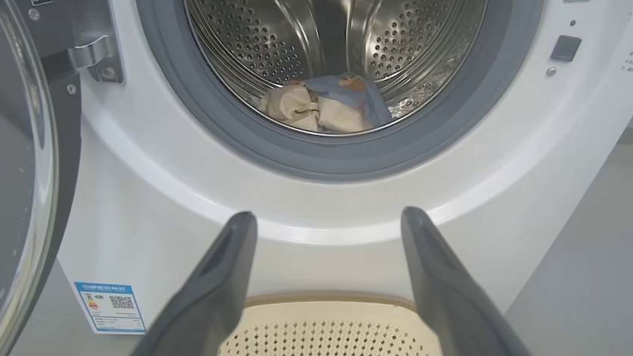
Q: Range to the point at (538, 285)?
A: 67.2 centimeters
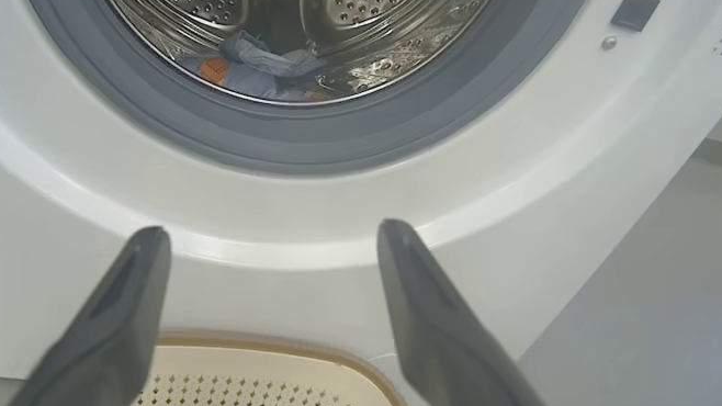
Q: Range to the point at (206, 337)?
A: 44.1 centimeters
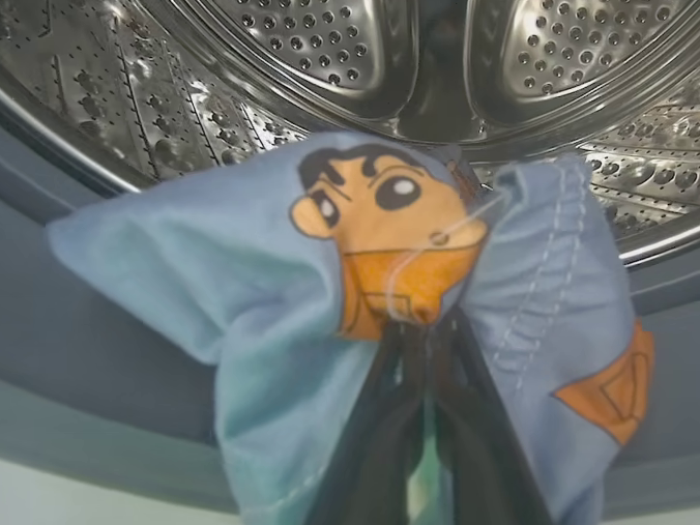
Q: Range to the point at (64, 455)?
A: 12.1 centimeters
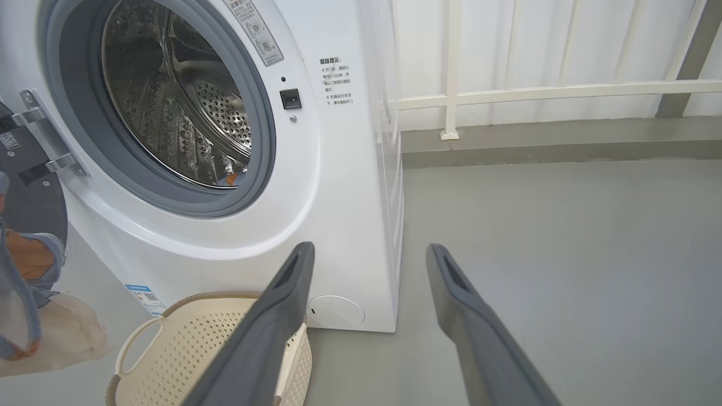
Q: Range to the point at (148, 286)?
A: 57.3 centimeters
